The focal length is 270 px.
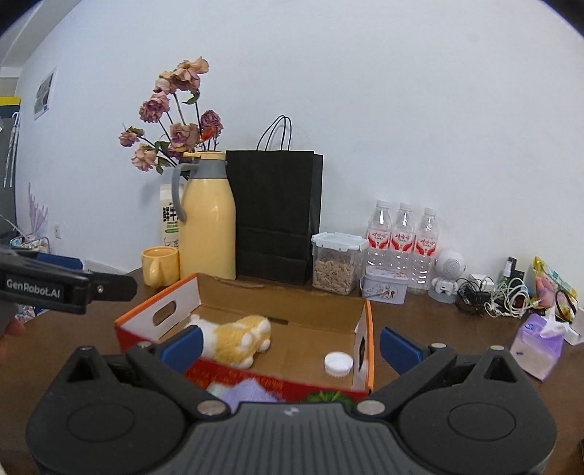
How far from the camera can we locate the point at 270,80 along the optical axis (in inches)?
26.13

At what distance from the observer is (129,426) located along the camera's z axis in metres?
0.042

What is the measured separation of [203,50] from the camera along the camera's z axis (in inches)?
27.01

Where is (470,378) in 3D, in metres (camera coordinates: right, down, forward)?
(0.052, 0.034, 0.062)

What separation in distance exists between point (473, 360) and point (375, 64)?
0.773m

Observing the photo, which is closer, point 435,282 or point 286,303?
point 286,303

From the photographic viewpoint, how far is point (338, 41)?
57.2cm

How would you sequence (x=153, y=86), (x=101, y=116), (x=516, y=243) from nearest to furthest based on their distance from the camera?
(x=516, y=243)
(x=153, y=86)
(x=101, y=116)

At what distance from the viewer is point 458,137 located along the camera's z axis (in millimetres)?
558

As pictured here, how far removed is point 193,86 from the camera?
46.5 cm

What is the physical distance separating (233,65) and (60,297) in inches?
33.89

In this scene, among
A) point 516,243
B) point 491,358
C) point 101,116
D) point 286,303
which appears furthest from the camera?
point 101,116

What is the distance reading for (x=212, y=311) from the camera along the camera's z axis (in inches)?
19.90

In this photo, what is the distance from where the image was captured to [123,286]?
167 mm

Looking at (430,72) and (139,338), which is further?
(430,72)

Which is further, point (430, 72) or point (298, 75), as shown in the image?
point (298, 75)

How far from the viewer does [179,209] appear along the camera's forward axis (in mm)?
534

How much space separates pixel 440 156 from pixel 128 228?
1.140 m

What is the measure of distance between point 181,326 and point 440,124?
29.88 inches

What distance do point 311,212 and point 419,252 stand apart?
11.31 inches

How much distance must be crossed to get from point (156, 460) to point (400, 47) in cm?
86.4

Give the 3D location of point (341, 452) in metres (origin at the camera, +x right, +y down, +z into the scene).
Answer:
(0.009, 0.035, 0.042)

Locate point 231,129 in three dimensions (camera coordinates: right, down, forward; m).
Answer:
(-0.187, -0.409, 0.741)
